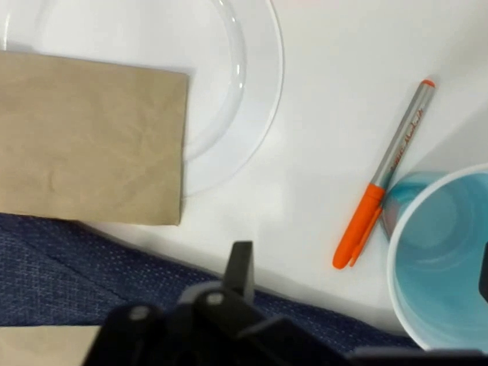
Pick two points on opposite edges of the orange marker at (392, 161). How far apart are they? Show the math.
Actual size ≈ 14.1 cm
Opposite edges: (339, 268), (432, 83)
Size in pixels = sqrt((432 - 339)^2 + (268 - 83)^2) = 207 px
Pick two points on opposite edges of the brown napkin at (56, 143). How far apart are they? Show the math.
Actual size ≈ 10.8 cm
Opposite edges: (49, 216), (65, 58)
Size in pixels = sqrt((65 - 49)^2 + (216 - 58)^2) = 159 px
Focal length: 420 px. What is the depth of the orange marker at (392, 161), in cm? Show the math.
Distance = focal length * actual size / size in pixels = 420 * 14.1 / 207 = 28.6 cm
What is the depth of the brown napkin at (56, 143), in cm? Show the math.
Distance = focal length * actual size / size in pixels = 420 * 10.8 / 159 = 28.5 cm
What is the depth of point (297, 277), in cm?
31.1
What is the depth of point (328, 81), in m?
0.284
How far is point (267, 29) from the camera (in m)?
0.277
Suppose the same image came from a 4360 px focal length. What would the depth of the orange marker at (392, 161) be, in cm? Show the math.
Distance = focal length * actual size / size in pixels = 4360 * 14.1 / 207 = 297.0 cm
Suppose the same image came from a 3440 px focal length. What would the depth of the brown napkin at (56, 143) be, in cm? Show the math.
Distance = focal length * actual size / size in pixels = 3440 * 10.8 / 159 = 233.7 cm
